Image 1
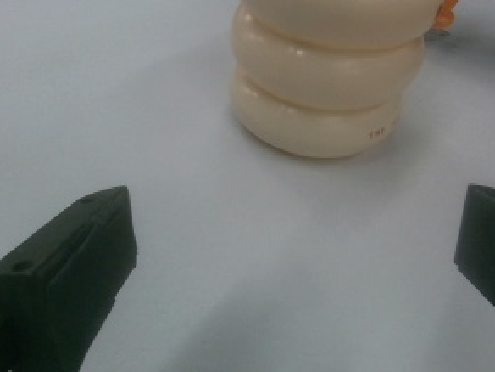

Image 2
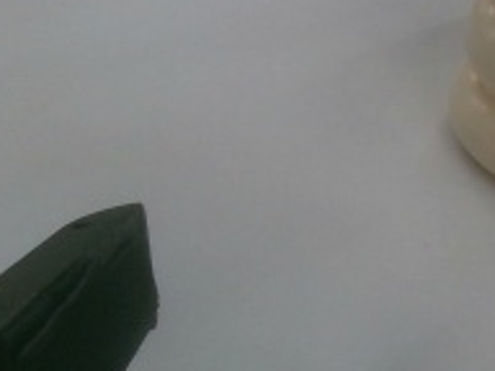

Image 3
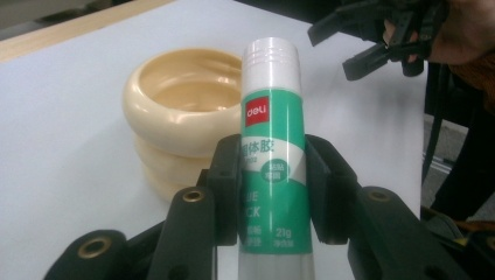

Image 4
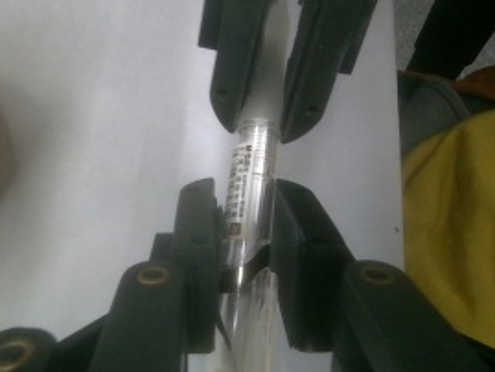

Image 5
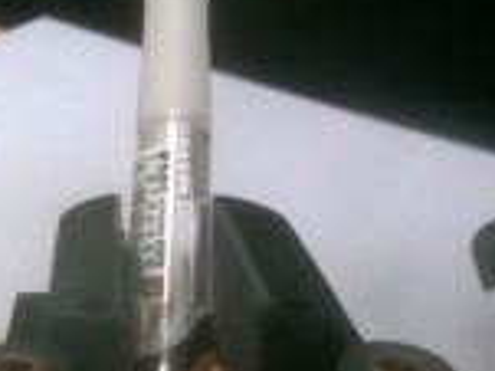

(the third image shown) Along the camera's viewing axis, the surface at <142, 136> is 16.1 cm out.
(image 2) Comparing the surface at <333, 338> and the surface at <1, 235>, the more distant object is the surface at <1, 235>.
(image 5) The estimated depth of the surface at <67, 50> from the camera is 49.6 cm.
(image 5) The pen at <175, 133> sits 15.0 cm from the camera.
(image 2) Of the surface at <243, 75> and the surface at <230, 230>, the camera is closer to the surface at <230, 230>.
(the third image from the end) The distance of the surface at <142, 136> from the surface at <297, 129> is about 11.5 cm.
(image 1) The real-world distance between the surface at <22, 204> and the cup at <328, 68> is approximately 15.6 cm.
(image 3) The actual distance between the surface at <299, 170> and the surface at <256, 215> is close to 1.9 cm.
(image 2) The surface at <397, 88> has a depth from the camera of 27.8 cm.
